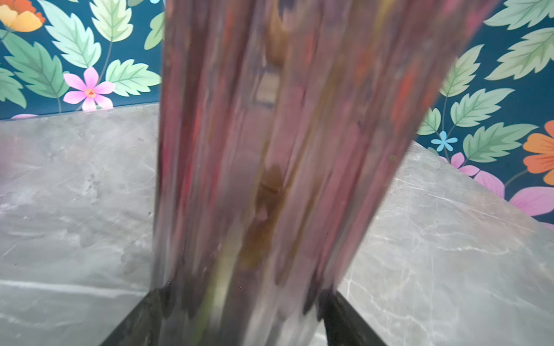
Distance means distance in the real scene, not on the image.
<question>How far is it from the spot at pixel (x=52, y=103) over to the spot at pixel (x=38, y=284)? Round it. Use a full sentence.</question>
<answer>The vector from the spot at pixel (x=52, y=103) to the spot at pixel (x=38, y=284) has a length of 0.25 m.</answer>
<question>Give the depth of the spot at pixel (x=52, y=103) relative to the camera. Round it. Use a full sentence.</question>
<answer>The spot at pixel (x=52, y=103) appears at a camera distance of 0.27 m.</answer>
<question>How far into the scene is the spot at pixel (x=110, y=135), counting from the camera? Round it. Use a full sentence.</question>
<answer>The camera's distance to the spot at pixel (x=110, y=135) comes out to 0.24 m.</answer>
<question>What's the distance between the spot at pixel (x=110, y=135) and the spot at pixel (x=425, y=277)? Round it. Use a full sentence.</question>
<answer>The straight-line distance between the spot at pixel (x=110, y=135) and the spot at pixel (x=425, y=277) is 0.35 m.</answer>
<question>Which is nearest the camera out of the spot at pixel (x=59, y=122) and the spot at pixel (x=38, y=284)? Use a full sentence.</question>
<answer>Of the two, the spot at pixel (x=59, y=122) and the spot at pixel (x=38, y=284), the one nearest the camera is the spot at pixel (x=38, y=284).</answer>
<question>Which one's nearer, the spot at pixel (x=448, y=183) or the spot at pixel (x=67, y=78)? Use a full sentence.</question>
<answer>For the spot at pixel (x=448, y=183) versus the spot at pixel (x=67, y=78), closer to the camera is the spot at pixel (x=67, y=78).</answer>
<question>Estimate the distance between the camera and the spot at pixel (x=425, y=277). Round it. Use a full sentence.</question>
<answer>In camera coordinates, the spot at pixel (x=425, y=277) has a depth of 0.22 m.</answer>
